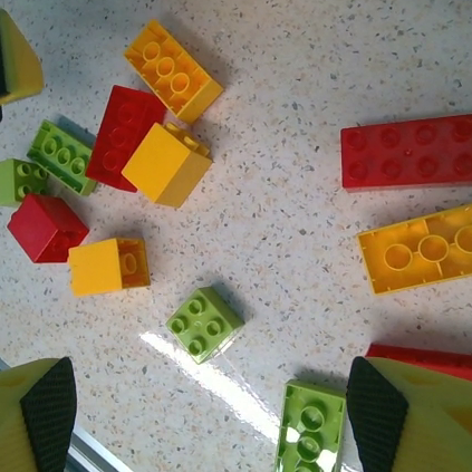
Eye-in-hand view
To reach the small green brick seen at <205, 324> in this image, which way should the long green brick seen at <309, 431> go vertically? up
Is the long green brick seen at <309, 431> to the right of the fingers? Reply YES or NO. YES
The small green brick seen at <205, 324> doesn't move. Which way, right or left, does the long green brick seen at <309, 431> need to travel in the image to reach it? left
Advancing 30 cm: do the gripper fingertips stop short of the small green brick seen at <205, 324>? Reply YES or NO. NO
